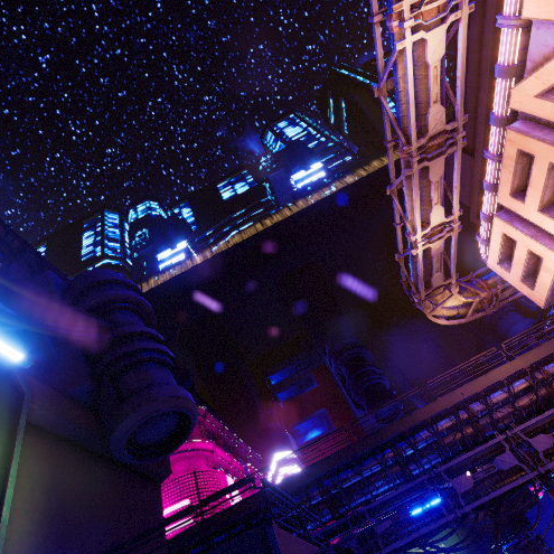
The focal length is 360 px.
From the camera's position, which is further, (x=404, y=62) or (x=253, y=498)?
(x=253, y=498)

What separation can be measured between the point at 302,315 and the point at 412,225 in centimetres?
5884

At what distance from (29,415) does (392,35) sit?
1648 centimetres

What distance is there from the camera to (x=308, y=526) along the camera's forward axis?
20.9m

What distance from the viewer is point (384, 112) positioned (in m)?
16.1

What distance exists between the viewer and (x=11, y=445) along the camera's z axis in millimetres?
7424

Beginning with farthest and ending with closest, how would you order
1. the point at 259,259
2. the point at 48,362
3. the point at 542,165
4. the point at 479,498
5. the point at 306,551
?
the point at 259,259 → the point at 479,498 → the point at 542,165 → the point at 48,362 → the point at 306,551

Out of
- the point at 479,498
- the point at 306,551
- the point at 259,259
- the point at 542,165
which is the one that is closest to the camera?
the point at 306,551

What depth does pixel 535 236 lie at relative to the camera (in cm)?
1469

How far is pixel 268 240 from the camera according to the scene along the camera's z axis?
7984 cm

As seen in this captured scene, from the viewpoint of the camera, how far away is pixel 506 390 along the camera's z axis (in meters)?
21.4

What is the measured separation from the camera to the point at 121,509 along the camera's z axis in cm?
1048

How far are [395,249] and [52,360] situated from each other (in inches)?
2948

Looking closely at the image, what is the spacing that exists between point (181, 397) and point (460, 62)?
50.5ft

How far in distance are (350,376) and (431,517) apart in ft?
135

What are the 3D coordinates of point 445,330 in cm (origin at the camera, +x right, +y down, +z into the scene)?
(3462, 1128, 7359)

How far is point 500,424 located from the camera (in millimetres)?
21327

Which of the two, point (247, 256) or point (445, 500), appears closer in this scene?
point (445, 500)

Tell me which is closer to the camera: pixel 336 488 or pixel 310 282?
pixel 336 488

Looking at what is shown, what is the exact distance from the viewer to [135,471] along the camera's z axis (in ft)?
39.6

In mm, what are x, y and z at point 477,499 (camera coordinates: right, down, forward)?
(11123, 12441, 19442)

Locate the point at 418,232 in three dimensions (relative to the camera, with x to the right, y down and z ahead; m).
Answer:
(7.19, -2.22, 18.59)

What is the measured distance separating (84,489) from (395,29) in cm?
1752
